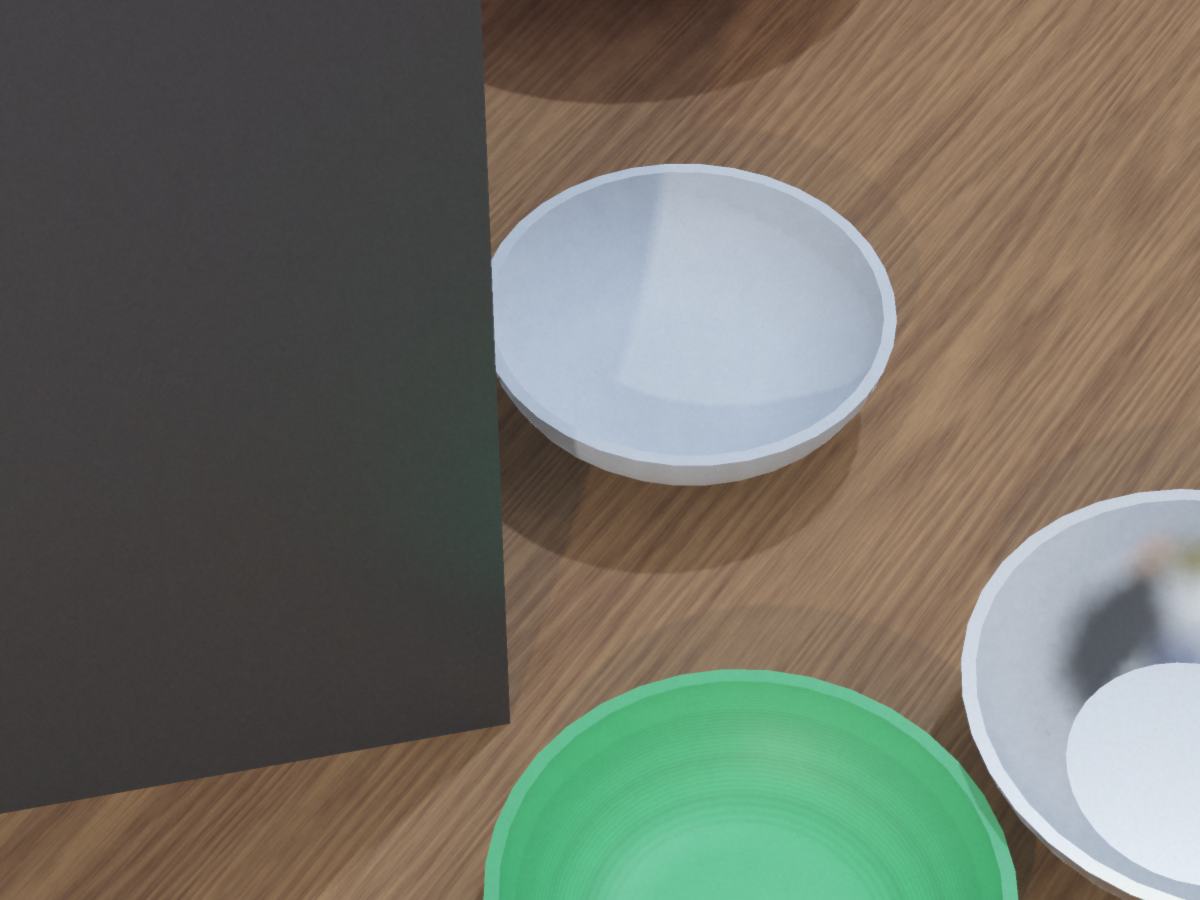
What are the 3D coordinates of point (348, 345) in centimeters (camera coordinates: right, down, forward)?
(-4.6, -1.9, 45.8)

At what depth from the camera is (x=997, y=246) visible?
657mm

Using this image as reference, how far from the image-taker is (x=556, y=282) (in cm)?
63.0

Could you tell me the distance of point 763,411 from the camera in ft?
2.016

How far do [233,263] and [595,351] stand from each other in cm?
20.1

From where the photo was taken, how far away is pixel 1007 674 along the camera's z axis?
0.545 meters

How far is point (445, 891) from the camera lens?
0.532 meters

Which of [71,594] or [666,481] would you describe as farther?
[666,481]

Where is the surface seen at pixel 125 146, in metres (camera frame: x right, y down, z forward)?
(-0.077, -0.049, 0.412)

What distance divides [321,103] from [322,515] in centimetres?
10.5

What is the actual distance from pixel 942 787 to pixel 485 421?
127 millimetres

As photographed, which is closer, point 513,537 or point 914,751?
point 914,751

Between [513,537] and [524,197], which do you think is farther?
[524,197]

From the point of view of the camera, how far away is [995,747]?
20.67 inches

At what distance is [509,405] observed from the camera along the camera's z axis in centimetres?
62.1

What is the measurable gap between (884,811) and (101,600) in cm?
16.8

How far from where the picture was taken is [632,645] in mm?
574
